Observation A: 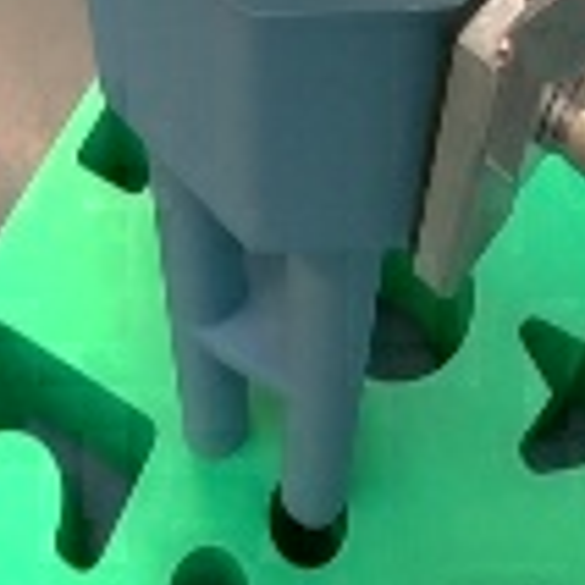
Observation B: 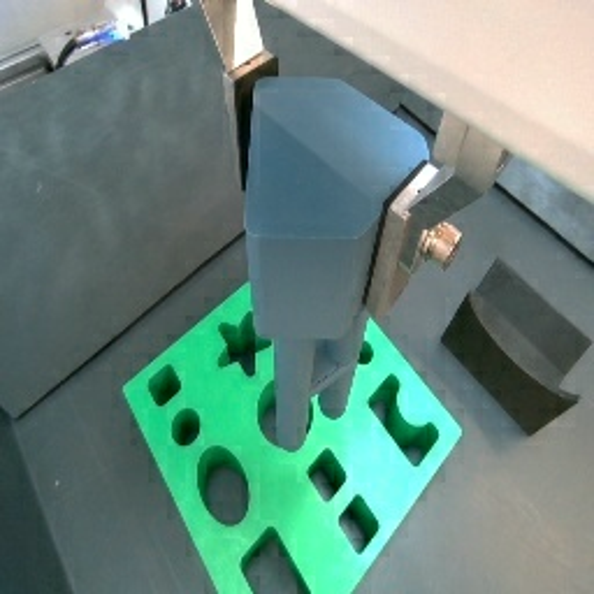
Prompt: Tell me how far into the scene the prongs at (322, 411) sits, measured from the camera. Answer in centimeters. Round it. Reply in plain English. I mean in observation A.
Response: The prongs at (322, 411) sit 19 cm from the camera.

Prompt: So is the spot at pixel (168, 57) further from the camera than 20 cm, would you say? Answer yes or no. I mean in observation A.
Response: no

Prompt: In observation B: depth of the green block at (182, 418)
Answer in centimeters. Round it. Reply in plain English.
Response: By my estimate, the green block at (182, 418) is 34 cm from the camera.

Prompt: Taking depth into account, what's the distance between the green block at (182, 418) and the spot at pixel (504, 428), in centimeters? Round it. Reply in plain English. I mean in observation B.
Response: As the crow flies, the green block at (182, 418) to the spot at pixel (504, 428) is 34 cm.

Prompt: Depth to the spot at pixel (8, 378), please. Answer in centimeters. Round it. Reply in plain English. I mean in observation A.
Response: The spot at pixel (8, 378) lies at roughly 27 cm from the camera.

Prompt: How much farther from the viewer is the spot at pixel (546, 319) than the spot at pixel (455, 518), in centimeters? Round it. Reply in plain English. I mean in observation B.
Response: Along the optical axis, the spot at pixel (546, 319) is offset behind the spot at pixel (455, 518) by 7 cm.

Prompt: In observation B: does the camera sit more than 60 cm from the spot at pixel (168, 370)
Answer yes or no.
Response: no

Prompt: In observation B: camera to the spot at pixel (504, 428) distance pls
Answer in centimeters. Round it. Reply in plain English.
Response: By my estimate, the spot at pixel (504, 428) is 39 cm from the camera.

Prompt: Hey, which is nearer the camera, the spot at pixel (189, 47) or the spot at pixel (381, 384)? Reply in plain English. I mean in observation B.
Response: Of the two, the spot at pixel (189, 47) and the spot at pixel (381, 384), the one nearest the camera is the spot at pixel (381, 384).

